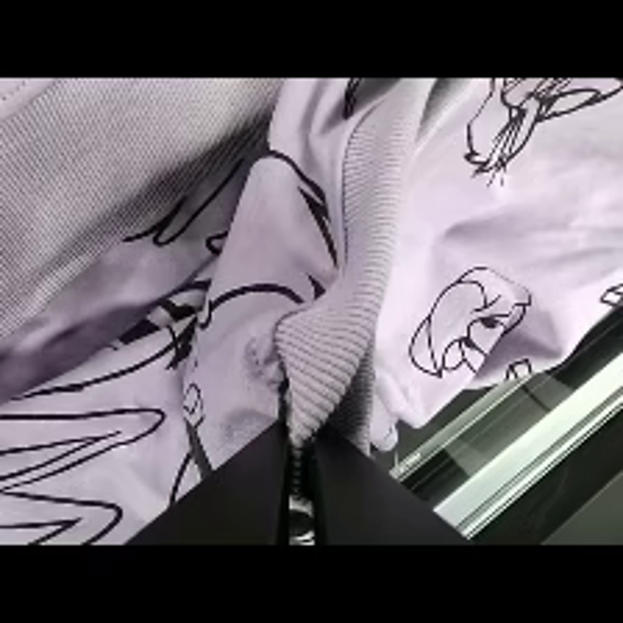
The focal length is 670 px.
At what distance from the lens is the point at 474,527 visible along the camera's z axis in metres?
0.431

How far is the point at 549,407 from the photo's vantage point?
1.430ft

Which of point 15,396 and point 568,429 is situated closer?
point 15,396

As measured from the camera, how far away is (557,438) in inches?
17.55

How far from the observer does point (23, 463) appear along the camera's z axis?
0.265m

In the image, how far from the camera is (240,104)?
245mm

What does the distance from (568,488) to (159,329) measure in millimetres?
303

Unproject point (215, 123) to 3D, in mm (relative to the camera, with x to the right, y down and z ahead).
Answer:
(-27, -73, 244)

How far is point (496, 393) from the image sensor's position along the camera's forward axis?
0.409 meters

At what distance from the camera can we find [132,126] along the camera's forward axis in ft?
0.767

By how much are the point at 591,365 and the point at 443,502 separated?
136mm

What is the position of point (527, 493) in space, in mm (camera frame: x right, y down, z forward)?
(156, 113, 440)

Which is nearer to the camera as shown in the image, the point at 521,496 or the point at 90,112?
the point at 90,112

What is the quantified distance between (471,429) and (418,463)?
0.133ft

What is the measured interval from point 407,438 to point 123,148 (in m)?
0.235

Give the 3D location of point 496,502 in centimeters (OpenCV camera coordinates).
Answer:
(13.4, 11.7, 43.5)

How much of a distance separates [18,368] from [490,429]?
0.284 metres

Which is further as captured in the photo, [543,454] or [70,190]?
[543,454]

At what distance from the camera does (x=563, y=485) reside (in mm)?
438

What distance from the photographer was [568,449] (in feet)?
1.482
